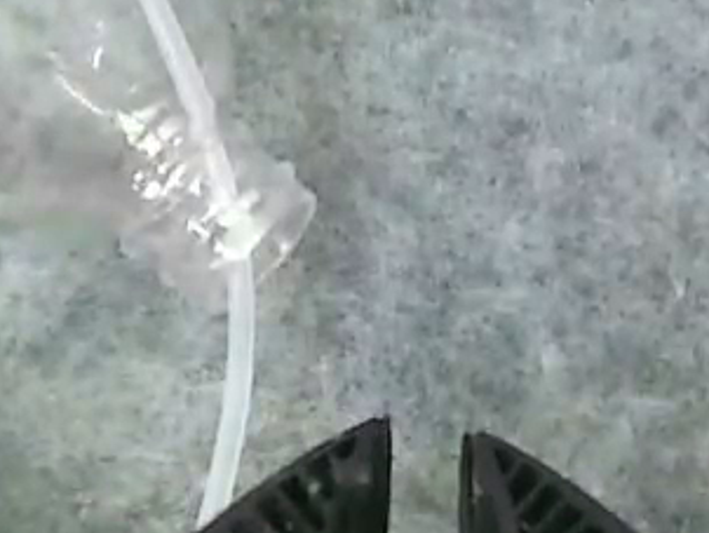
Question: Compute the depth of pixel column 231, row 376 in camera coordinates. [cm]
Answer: I'd say 14.2 centimeters.

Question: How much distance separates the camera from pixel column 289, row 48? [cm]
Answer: About 14.9 centimeters.

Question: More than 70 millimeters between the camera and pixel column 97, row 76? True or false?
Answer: True.

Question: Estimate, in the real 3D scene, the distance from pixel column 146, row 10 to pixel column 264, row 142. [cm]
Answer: ~2.3 centimeters

